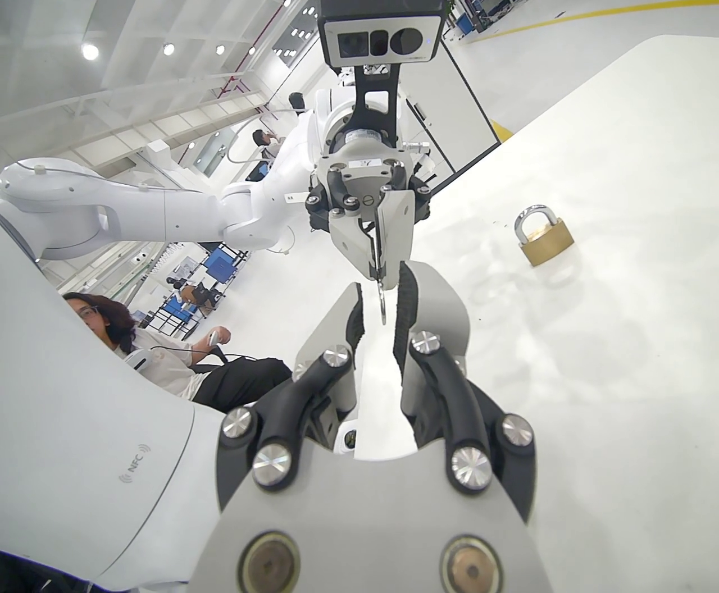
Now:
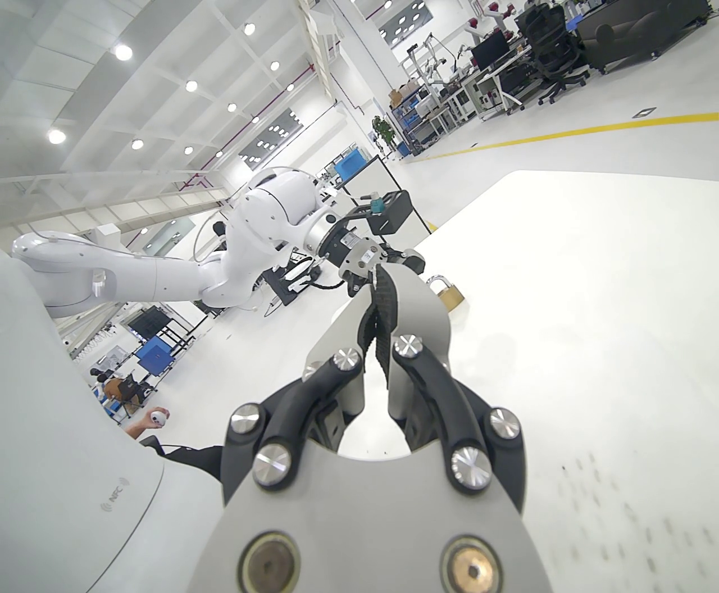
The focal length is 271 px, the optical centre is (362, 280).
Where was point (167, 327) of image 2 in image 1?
[223, 243]
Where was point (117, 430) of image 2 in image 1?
[142, 381]
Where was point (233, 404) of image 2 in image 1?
[287, 315]
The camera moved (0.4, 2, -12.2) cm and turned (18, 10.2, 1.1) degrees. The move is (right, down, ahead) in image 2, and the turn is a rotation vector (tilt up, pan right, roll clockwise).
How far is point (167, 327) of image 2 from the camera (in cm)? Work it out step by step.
Same point in image 1: (223, 243)
Lens distortion: too large to triangulate
Depth by eye ≈ 583.6 cm
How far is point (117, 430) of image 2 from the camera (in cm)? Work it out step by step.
Same point in image 1: (142, 381)
Lens distortion: too large to triangulate
Depth by eye ≈ 34.7 cm
